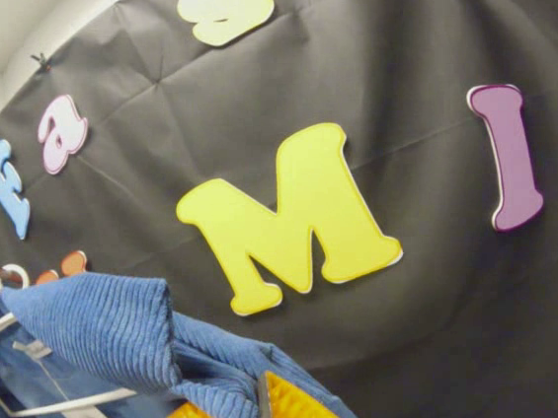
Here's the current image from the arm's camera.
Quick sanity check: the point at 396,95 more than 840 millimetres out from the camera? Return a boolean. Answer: False
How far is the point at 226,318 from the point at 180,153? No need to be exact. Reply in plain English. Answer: ~392 millimetres
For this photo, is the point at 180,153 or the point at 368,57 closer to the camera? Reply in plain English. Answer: Looks like the point at 368,57.
